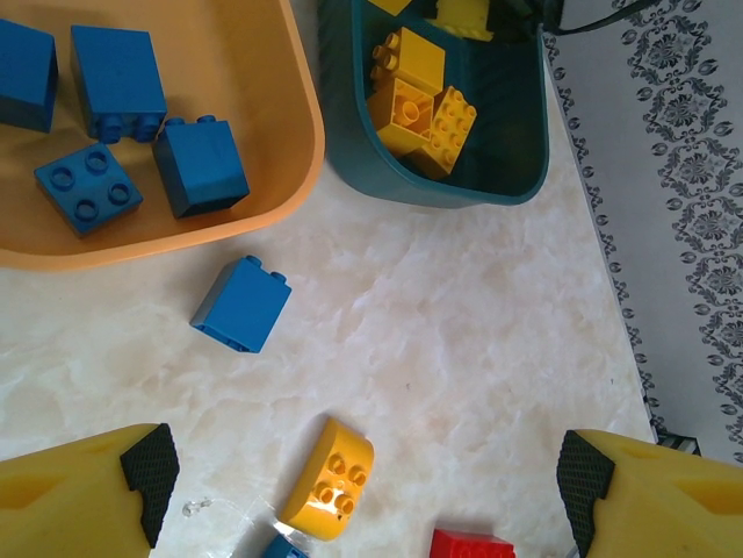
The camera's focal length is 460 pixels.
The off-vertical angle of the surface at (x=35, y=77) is 89 deg.
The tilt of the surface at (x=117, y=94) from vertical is 90 deg.
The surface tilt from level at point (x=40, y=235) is 18 deg.
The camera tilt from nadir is 35 deg.
